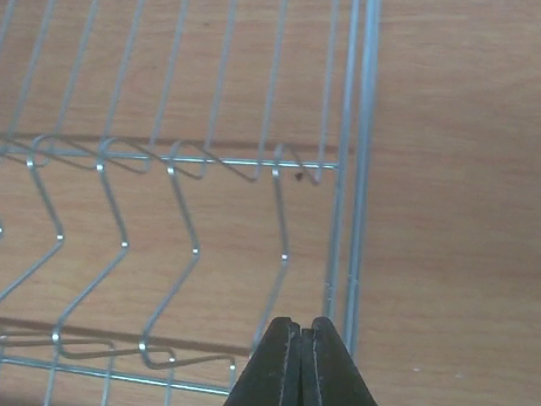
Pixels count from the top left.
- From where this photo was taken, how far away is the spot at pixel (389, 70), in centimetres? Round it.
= 26
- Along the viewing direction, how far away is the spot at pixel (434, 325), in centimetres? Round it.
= 22
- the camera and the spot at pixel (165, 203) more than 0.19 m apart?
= Yes.
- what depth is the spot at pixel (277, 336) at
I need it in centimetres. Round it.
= 8
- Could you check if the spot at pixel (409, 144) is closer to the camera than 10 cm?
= No.
